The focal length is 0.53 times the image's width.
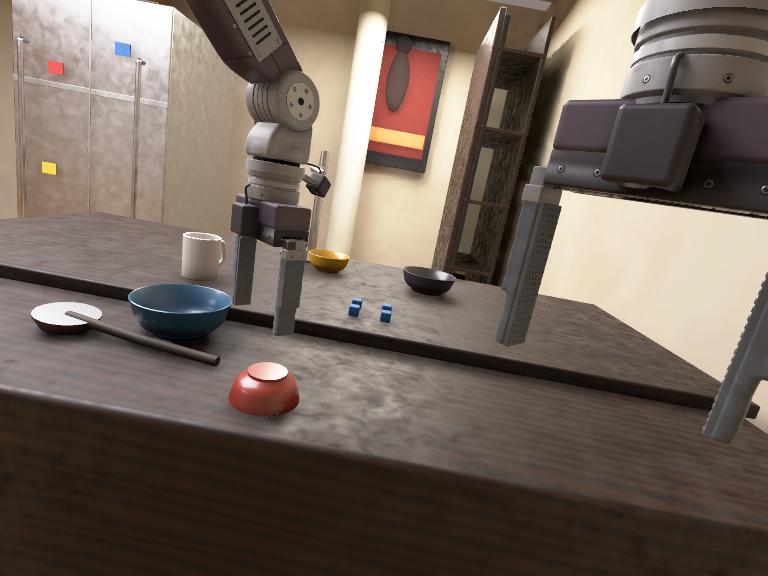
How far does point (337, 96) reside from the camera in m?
3.523

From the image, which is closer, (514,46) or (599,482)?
(599,482)

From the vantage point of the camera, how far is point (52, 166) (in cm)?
235.0

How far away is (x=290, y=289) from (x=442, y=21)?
361.7 cm

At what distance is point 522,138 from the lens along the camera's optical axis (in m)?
2.596

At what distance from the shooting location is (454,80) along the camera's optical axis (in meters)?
3.451

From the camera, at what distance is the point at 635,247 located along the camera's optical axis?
4.833ft

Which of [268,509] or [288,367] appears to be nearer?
[268,509]

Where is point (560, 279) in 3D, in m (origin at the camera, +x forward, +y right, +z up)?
(2.061, 0.868, 0.042)

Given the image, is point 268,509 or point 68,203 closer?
point 268,509

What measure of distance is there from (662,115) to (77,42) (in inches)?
115.37

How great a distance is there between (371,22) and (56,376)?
327.0 cm

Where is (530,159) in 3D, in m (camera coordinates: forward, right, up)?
(2.958, 1.034, 0.907)

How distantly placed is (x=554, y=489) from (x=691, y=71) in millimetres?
459

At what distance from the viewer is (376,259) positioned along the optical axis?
382.9 cm

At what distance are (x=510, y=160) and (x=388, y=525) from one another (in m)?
2.671

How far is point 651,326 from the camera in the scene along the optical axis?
130.7 cm

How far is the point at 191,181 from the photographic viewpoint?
8.700ft

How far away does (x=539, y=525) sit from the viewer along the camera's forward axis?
498mm

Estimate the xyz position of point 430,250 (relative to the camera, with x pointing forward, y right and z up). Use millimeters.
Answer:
(3786, 420, 339)

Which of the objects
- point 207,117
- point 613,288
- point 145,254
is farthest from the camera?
point 207,117

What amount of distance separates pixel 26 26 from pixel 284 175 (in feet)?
9.026

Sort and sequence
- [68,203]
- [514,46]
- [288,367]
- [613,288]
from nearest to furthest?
[288,367]
[613,288]
[68,203]
[514,46]
